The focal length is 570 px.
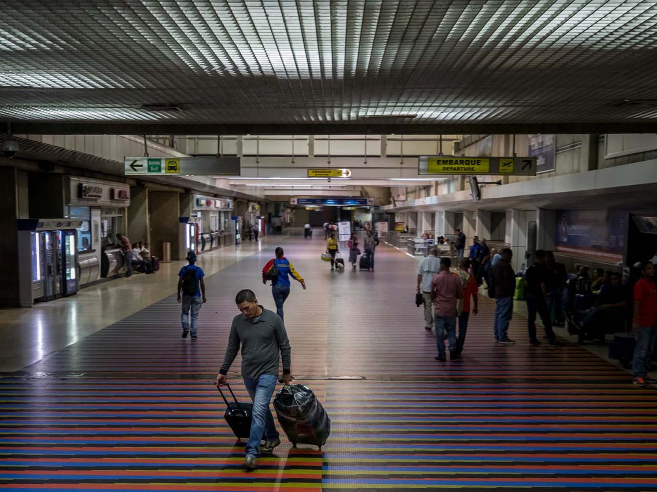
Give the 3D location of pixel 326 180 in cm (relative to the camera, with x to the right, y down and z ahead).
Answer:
(-11, -301, 2638)

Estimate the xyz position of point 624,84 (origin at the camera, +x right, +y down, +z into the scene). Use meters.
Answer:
(3.21, -1.76, 6.21)

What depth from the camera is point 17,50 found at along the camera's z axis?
516cm

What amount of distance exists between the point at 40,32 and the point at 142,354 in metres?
5.33

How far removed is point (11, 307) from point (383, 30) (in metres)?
12.1

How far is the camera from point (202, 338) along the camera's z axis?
9854 mm

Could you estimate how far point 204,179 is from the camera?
23446 mm

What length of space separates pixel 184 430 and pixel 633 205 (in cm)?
994

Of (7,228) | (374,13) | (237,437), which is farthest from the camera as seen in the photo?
(7,228)

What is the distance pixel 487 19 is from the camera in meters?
4.33

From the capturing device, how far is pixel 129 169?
1304 centimetres

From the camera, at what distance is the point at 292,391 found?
506cm

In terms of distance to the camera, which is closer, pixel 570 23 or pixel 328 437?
pixel 570 23

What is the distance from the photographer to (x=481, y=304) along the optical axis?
13795mm

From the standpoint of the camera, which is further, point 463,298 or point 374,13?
point 463,298

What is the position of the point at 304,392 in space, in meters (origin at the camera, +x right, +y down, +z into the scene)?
(-0.21, 1.30, 5.09)

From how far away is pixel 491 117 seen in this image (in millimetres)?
8309

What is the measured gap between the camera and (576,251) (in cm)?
1520

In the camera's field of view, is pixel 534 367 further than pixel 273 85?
Yes

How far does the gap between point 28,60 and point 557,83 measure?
17.7ft

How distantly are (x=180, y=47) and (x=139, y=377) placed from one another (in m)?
4.41

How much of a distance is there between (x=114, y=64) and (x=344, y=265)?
1863 cm

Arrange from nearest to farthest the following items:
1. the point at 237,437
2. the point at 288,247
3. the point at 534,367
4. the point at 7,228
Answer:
1. the point at 237,437
2. the point at 534,367
3. the point at 7,228
4. the point at 288,247
